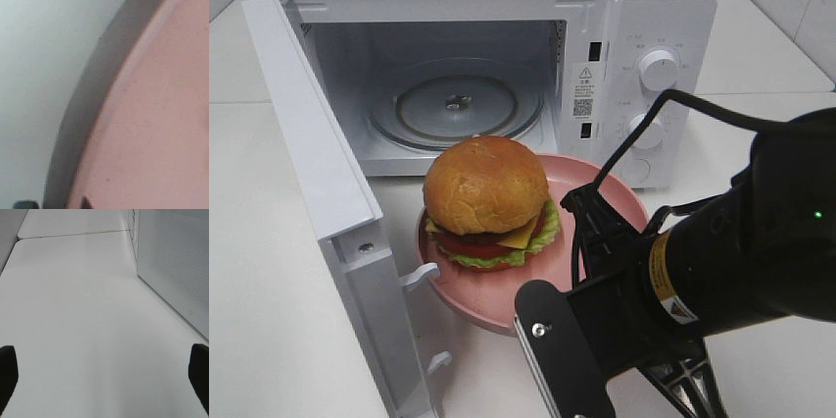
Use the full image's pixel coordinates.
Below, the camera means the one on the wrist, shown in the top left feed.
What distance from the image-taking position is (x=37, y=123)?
22.2cm

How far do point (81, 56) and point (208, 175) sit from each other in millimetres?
100

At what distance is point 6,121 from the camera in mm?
212

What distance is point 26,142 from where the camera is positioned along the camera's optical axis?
220mm

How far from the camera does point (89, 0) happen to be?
22.3 cm

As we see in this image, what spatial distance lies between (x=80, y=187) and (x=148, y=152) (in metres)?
0.046

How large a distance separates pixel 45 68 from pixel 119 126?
101mm

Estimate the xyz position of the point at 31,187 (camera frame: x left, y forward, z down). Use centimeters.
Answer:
(3.6, 22.8, 4.1)

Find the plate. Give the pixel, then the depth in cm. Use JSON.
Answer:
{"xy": [162, 184], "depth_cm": 14.0}

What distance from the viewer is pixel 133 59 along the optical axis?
0.291 feet

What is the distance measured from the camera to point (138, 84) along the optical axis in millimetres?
124

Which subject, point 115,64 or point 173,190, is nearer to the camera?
point 115,64

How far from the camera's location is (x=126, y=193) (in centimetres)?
13.3

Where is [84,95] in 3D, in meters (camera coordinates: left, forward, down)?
(0.004, 0.102, -0.002)

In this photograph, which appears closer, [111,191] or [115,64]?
[115,64]

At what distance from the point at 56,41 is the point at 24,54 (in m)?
0.018

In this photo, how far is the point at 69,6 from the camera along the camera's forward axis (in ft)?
0.713
